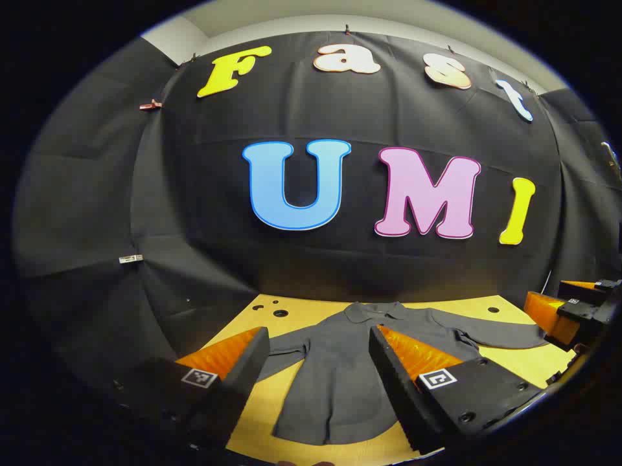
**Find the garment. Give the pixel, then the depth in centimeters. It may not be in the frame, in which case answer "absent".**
334,382, 33.5 centimeters

